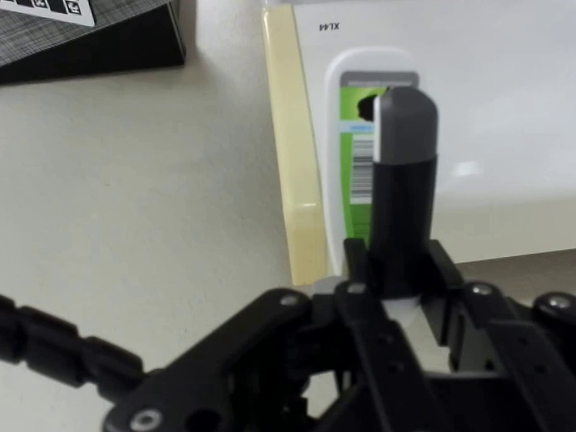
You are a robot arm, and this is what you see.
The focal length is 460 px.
<question>How long would a straight line from the spot at (358, 162) to the surface at (543, 25) be? Answer in a sentence.</question>
<answer>As the crow flies, the spot at (358, 162) to the surface at (543, 25) is 21.0cm.</answer>
<question>Give me the depth of the surface at (152, 316). Answer in a sentence.</question>
<answer>The surface at (152, 316) has a depth from the camera of 46.2cm.</answer>
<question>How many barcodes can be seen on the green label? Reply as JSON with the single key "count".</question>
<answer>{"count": 1}</answer>
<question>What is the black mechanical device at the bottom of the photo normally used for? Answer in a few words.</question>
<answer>Gripping and picking up objects</answer>
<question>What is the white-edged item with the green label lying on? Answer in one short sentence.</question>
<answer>It is lying on a white, box-like object with a cream-coloured edge.</answer>
<question>depth from camera for the surface at (298, 55)
Answer in a sentence.</question>
<answer>The distance from the camera to the surface at (298, 55) is 28.2cm.</answer>
